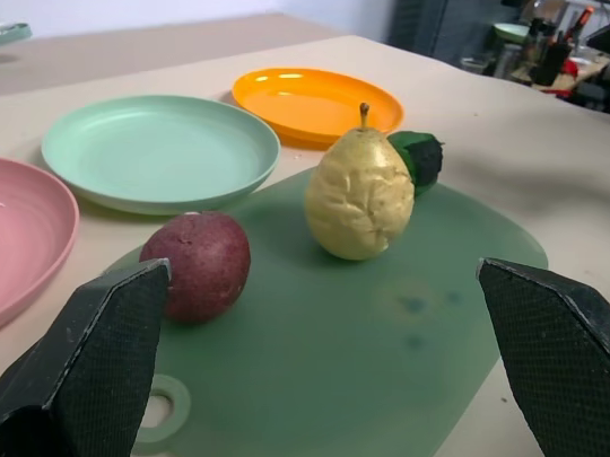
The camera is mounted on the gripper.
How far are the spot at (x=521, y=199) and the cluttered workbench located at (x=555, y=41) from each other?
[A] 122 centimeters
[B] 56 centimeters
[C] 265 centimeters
A

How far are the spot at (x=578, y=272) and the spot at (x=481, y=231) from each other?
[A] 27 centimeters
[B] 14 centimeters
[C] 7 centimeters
C

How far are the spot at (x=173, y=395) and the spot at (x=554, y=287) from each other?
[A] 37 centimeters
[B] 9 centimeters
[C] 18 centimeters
C

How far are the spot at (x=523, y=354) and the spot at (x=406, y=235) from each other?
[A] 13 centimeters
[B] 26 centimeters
B

